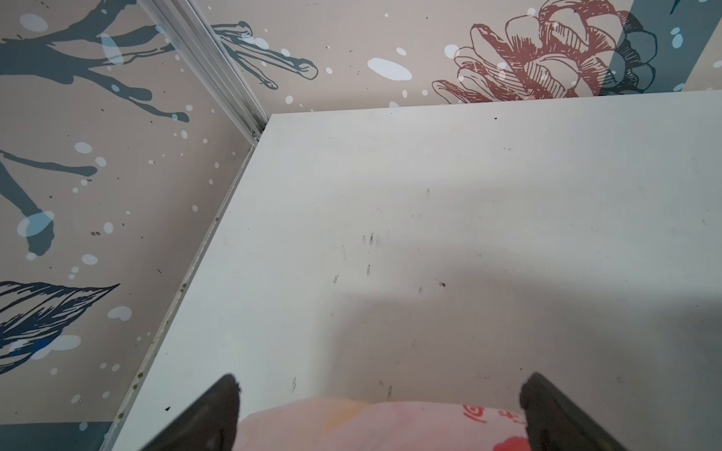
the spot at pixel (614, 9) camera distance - 0.30 meters
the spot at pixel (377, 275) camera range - 0.33 meters
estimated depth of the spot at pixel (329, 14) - 0.39 meters
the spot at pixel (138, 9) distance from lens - 0.39 meters
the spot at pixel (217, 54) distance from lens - 0.46 meters
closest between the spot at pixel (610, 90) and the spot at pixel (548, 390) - The spot at pixel (548, 390)
